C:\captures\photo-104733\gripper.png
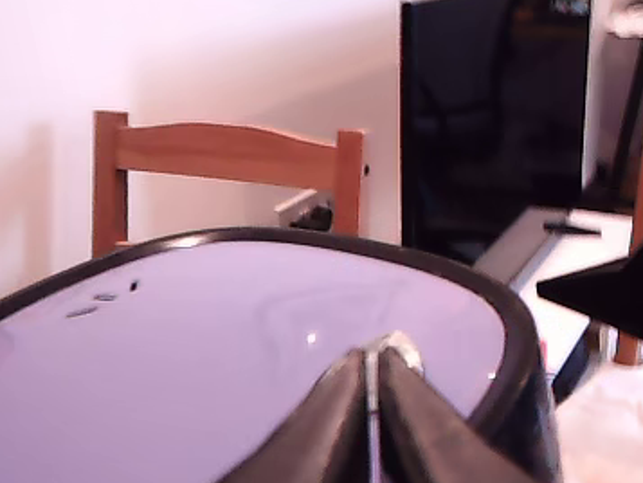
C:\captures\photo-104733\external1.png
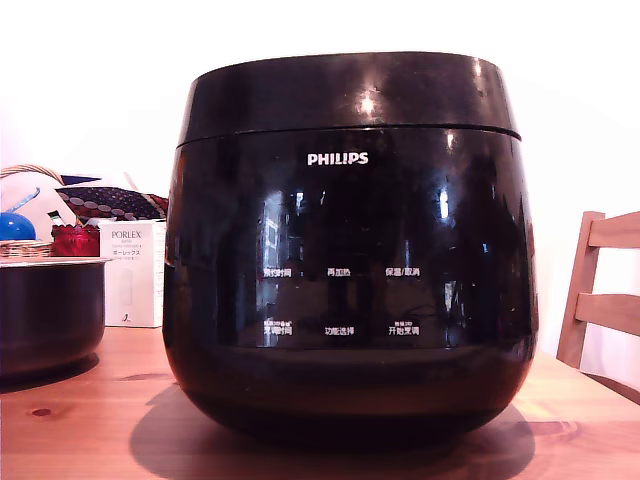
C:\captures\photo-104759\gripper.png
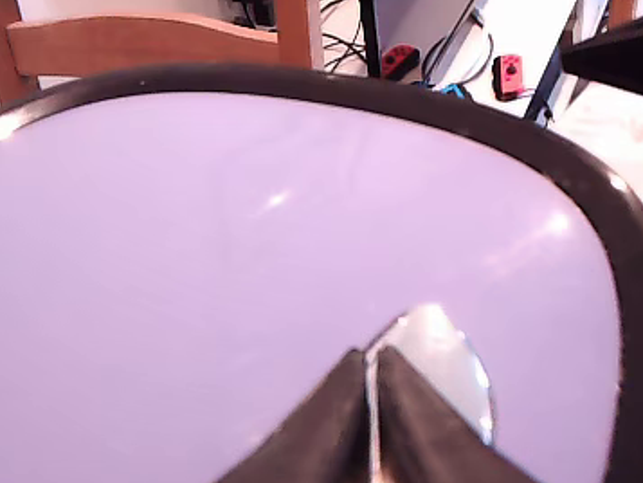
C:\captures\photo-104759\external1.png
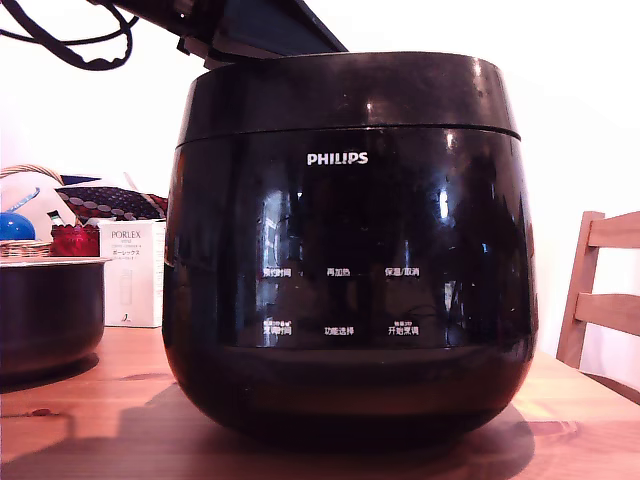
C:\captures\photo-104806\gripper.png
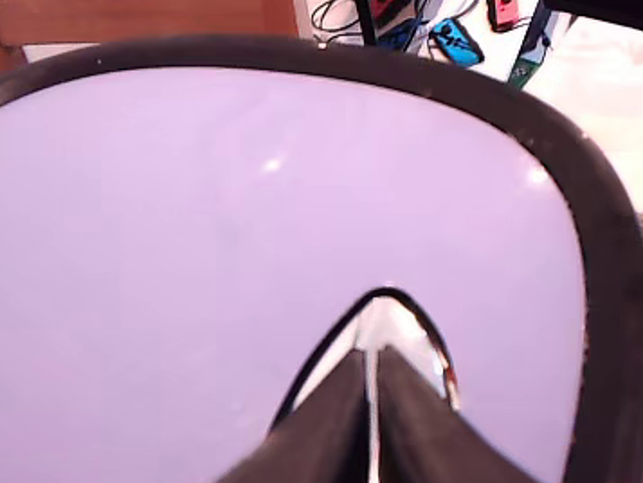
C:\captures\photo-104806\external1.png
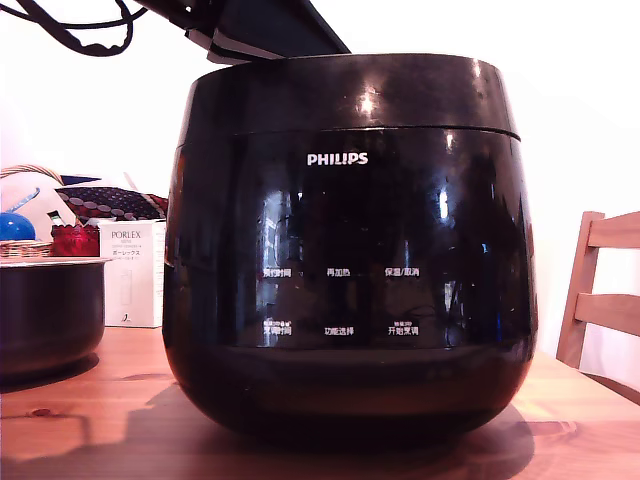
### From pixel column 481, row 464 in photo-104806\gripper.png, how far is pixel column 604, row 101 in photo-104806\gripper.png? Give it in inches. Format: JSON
{"answer_in": 32.9}

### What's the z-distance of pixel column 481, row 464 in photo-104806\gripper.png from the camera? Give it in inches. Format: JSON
{"answer_in": 3.7}

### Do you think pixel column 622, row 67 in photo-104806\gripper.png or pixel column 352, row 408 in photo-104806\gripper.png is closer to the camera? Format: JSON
{"answer": "pixel column 352, row 408 in photo-104806\\gripper.png"}

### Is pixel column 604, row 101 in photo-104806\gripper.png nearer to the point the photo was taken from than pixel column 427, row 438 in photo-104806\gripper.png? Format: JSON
{"answer": false}

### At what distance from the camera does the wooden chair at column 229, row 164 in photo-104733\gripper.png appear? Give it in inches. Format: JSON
{"answer_in": 35.2}

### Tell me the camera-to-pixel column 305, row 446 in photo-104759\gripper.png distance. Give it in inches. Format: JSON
{"answer_in": 3.9}

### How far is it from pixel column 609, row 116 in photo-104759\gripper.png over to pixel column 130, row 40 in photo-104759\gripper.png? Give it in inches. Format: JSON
{"answer_in": 22.8}

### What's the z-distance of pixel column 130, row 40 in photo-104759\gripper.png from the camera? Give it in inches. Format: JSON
{"answer_in": 27.6}

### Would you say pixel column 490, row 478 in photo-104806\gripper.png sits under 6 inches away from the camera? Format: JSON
{"answer": true}

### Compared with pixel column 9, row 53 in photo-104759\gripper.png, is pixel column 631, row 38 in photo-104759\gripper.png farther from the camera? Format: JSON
{"answer": false}

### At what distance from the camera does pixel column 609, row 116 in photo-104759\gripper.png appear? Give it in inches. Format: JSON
{"answer_in": 38.1}

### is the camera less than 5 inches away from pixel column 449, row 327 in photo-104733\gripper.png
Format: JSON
{"answer": false}

